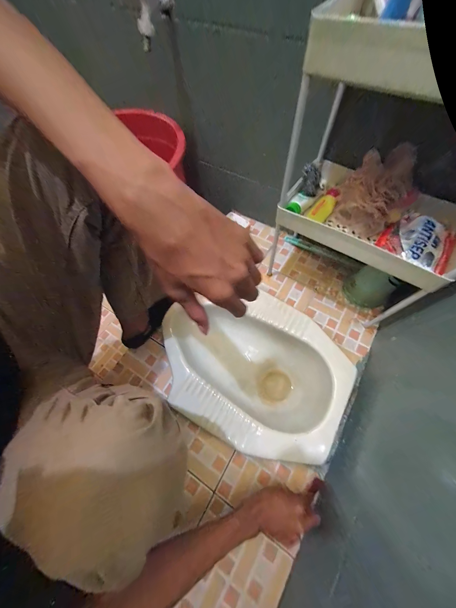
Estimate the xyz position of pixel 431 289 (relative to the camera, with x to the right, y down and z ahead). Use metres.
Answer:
(0.389, -0.028, 0.406)

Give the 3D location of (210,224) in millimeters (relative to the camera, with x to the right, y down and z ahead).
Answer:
(-14, -63, 168)

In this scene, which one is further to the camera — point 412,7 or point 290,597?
point 290,597

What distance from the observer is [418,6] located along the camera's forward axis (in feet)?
0.768

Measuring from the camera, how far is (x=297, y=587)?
404mm

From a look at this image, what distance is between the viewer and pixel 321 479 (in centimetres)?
48.3

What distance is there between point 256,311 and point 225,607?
2.014 feet

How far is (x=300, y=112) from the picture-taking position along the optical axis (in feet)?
1.060

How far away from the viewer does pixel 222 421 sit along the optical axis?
1.666 ft

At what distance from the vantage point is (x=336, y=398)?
19.96 inches

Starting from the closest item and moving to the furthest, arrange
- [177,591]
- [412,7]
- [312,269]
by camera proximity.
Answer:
[412,7]
[177,591]
[312,269]

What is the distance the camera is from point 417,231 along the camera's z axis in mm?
439

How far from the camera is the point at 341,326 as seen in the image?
627 mm

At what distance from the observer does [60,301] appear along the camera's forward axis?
0.380 meters

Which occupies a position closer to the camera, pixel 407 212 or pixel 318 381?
pixel 407 212

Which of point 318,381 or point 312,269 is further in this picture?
point 312,269

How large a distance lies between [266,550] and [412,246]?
2.278ft

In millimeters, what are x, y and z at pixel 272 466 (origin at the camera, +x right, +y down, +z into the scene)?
(106, 388, 508)

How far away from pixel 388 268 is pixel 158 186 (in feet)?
1.555

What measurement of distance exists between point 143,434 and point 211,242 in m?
0.166

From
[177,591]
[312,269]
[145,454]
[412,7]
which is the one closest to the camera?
[145,454]

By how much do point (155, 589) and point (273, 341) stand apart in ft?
1.686

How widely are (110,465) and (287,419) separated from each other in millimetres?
516
